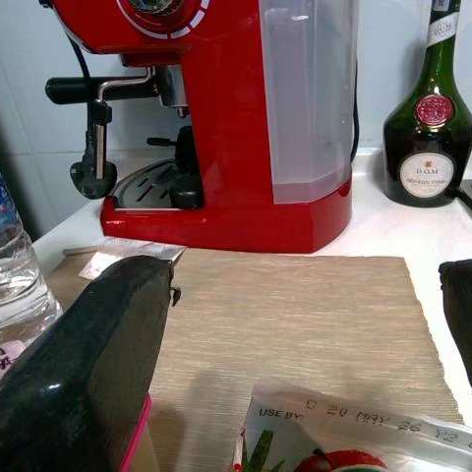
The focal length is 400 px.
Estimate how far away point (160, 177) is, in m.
0.470
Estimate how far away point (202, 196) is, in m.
0.380
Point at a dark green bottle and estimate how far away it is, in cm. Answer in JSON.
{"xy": [430, 133], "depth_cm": 40.9}
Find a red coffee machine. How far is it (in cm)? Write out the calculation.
Location: (255, 179)
Edge pixels: (88, 126), (352, 126)
Apparent size = 352 - 88 = 264 px
Real size: about 24.3 cm
Distance = focal length * real size / apparent size = 400 * 24.3 / 264 = 36.8 cm
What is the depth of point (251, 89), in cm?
31.6
